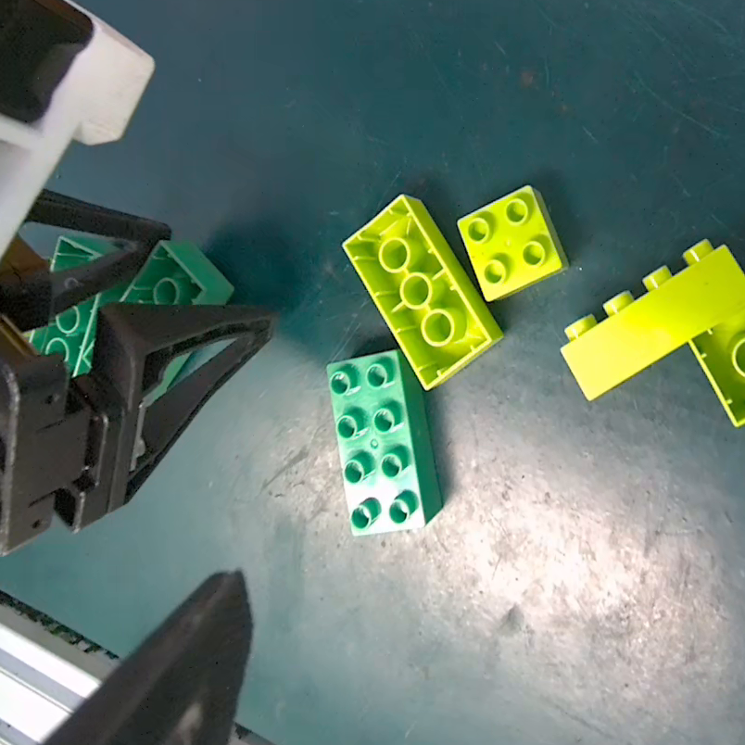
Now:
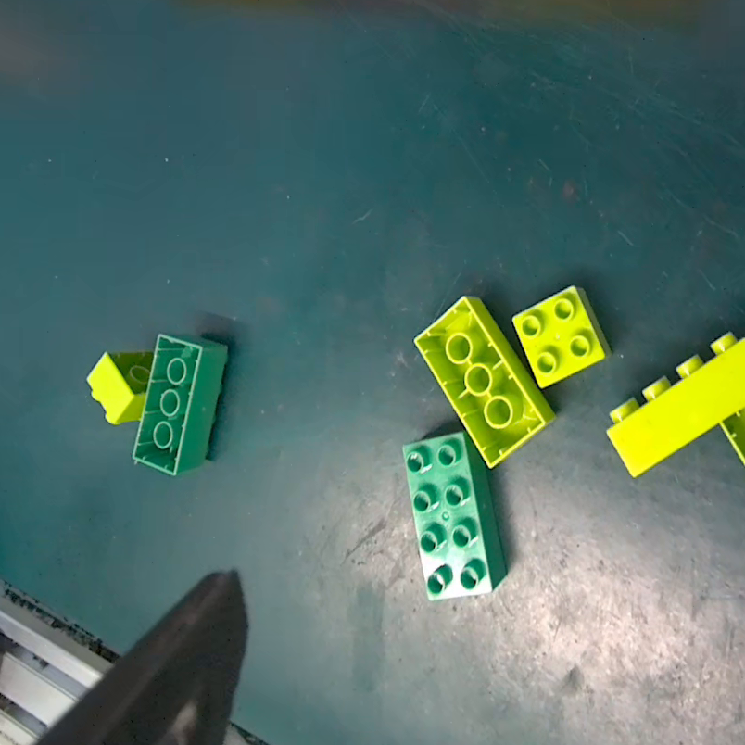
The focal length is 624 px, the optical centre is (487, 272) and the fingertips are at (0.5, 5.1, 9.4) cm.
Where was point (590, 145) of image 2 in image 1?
[554, 26]
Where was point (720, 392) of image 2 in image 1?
[691, 307]
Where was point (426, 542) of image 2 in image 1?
[351, 472]
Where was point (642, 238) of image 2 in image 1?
[609, 135]
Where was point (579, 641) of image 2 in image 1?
[520, 579]
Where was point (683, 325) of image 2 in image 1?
[651, 234]
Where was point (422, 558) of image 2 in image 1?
[346, 489]
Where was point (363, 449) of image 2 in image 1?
[283, 370]
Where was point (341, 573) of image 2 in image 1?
[257, 505]
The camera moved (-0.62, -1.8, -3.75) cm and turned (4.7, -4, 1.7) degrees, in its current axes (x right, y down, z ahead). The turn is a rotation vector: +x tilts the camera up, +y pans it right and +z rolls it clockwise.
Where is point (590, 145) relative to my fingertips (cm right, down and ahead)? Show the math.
Match in image 1: (554, 26)
Lens distortion: small, but non-square pixels can throw off triangulation
Depth by eye ≈ 29.7 cm
Right of the camera ≈ 4.9 cm
Down from the camera ≈ -5.6 cm
From the fingertips = (right, down, depth) − fingertips = (4.9, -5.6, 29.7) − (0.5, 5.1, 9.4) = (4.4, -10.7, 20.3) cm
Would closing now pinch that exact spot? no
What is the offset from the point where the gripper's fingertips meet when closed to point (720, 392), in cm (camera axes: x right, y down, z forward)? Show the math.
Match in image 1: (691, 307)
Lens distortion: small, but non-square pixels can throw off triangulation
Depth by eye ≈ 23.7 cm
Right of the camera ≈ 8.9 cm
Down from the camera ≈ 4.3 cm
From the fingertips = (right, down, depth) − fingertips = (8.9, 4.3, 23.7) − (0.5, 5.1, 9.4) = (8.4, -0.8, 14.3) cm
Would closing now pinch that exact spot? no
